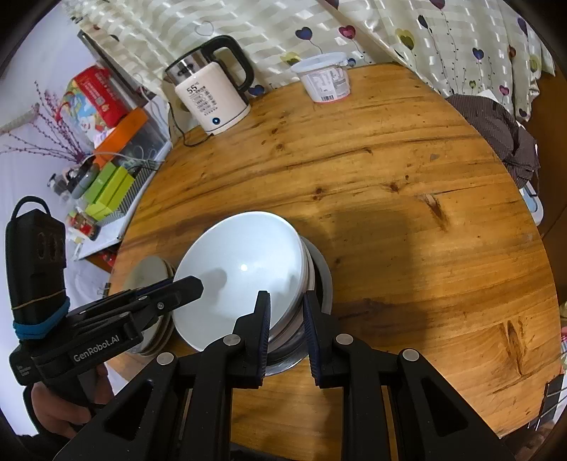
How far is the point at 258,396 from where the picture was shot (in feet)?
0.53

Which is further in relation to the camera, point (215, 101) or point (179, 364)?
point (215, 101)

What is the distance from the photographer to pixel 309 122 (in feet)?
1.15

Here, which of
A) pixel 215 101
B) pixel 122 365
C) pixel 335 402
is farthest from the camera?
pixel 215 101

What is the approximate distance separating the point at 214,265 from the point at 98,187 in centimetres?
65.6

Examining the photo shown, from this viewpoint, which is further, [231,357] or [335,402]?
[335,402]

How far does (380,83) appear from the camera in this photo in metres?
0.35

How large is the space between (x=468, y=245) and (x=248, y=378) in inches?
8.12

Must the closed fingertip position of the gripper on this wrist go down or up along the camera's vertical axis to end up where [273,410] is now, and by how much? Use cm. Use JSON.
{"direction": "down", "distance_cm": 11.3}

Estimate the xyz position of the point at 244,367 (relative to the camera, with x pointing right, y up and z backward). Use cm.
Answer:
(-1.4, -4.5, -6.8)

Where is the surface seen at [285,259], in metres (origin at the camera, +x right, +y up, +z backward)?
(0.002, -0.013, -0.158)

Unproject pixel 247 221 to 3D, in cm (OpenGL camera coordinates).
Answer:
(-2.9, 1.6, -17.4)

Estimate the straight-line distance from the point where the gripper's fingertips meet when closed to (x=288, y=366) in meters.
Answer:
0.05

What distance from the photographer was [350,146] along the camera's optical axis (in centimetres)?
27.4

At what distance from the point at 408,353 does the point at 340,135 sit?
1.014 feet

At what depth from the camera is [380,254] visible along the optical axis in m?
0.19

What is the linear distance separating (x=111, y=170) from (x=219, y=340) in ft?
2.48

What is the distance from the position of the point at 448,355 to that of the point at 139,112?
3.339 feet

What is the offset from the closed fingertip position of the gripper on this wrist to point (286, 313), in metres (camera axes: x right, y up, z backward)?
(0.001, -0.005, 0.008)

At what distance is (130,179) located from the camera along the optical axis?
58.7 cm

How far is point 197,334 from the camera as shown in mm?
142

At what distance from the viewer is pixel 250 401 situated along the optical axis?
0.529 feet

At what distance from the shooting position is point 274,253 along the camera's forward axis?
167mm

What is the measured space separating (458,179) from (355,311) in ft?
0.62

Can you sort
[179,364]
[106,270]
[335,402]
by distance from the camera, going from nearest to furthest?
[179,364] < [335,402] < [106,270]

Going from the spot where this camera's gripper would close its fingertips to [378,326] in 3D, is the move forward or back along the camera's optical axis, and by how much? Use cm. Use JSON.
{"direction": "forward", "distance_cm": 2.6}
